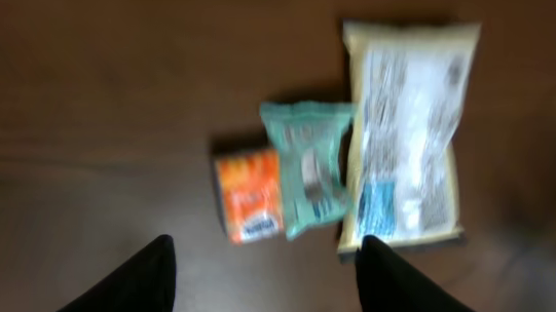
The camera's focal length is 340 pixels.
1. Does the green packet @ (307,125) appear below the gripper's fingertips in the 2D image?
nope
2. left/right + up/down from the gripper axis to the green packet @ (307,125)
right by 3.8cm / down by 4.5cm
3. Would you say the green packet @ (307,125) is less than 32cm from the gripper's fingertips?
yep
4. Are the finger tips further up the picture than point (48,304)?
yep
